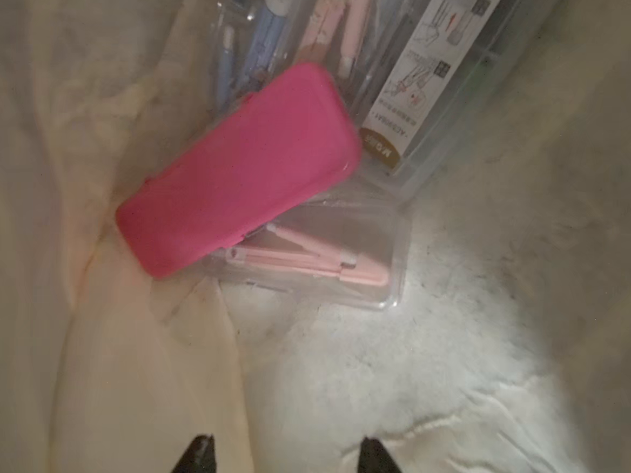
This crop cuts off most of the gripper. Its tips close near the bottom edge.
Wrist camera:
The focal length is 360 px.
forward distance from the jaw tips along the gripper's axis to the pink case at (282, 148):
10.0 centimeters.
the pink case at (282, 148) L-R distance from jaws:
Left 0.7 centimeters.
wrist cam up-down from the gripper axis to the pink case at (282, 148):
Up 5.2 centimeters.
